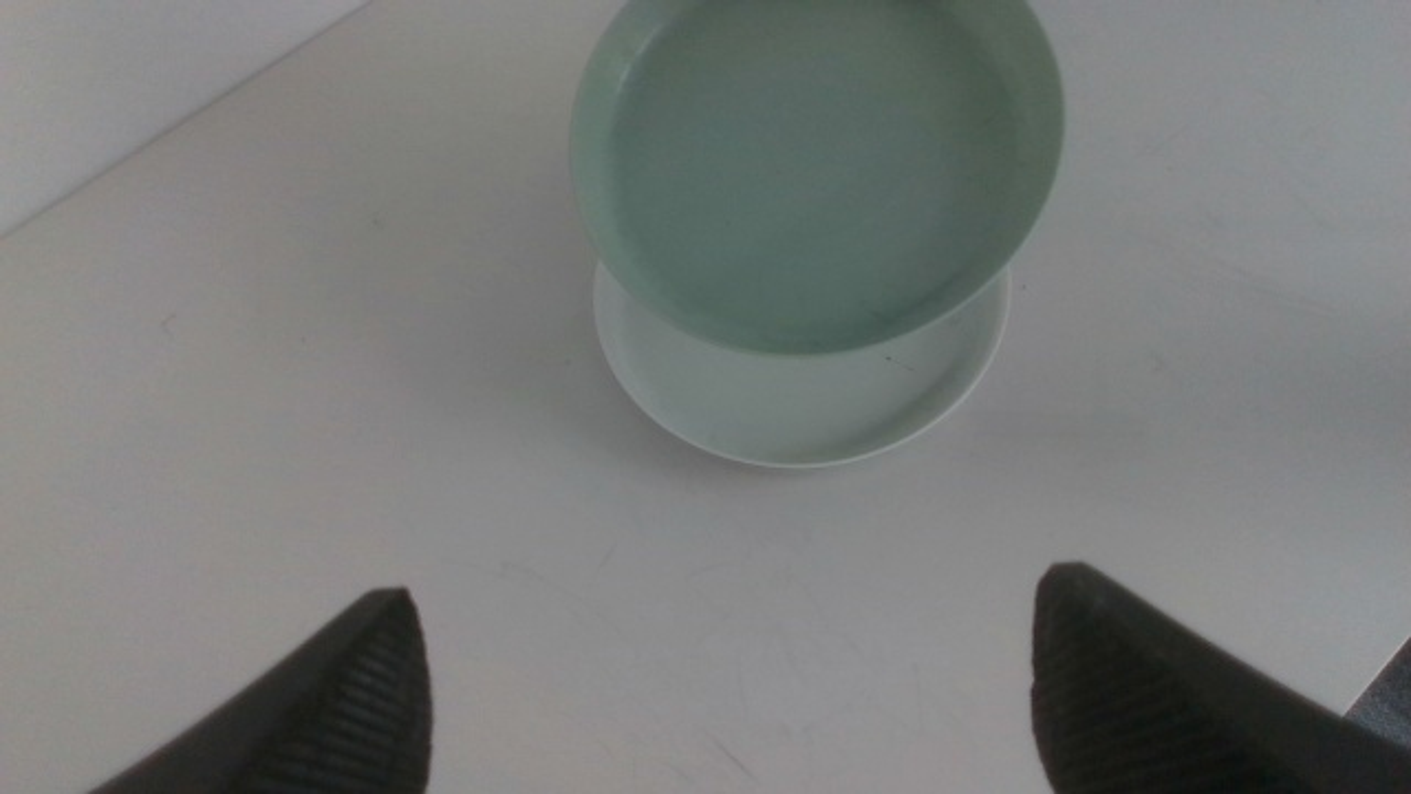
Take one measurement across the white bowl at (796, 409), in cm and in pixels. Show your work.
Physical size ~ 16.5 cm
Edges: (610, 367), (983, 371)
Size in the image = sqrt((983 - 610)**2 + (371 - 367)**2) = 373 px
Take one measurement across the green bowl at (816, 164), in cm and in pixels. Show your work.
Physical size ~ 18.9 cm
Edges: (574, 177), (1052, 177)
Size in the image = 1052 - 574 = 478 px
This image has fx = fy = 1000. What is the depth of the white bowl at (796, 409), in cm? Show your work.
Depth = focal length * physical size / size in the image = 1000 * 16.5 / 373 = 44.2 cm
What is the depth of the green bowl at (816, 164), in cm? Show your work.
Depth = focal length * physical size / size in the image = 1000 * 18.9 / 478 = 39.5 cm
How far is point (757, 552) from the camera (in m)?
0.420
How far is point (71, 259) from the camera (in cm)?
54.1
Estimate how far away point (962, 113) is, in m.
0.400
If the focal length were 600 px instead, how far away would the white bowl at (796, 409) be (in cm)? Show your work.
Depth = focal length * physical size / size in the image = 600 * 16.5 / 373 = 26.5 cm
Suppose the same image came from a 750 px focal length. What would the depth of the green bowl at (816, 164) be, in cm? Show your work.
Depth = focal length * physical size / size in the image = 750 * 18.9 / 478 = 29.7 cm
